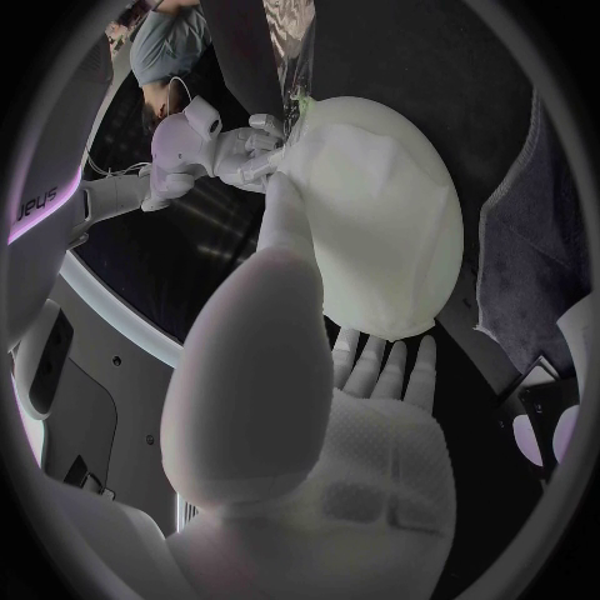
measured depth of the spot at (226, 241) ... 101.9 centimeters
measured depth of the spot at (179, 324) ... 120.7 centimeters
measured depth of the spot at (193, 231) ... 90.9 centimeters
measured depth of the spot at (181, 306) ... 113.8 centimeters
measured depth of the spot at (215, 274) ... 110.6 centimeters
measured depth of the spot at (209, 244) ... 98.6 centimeters
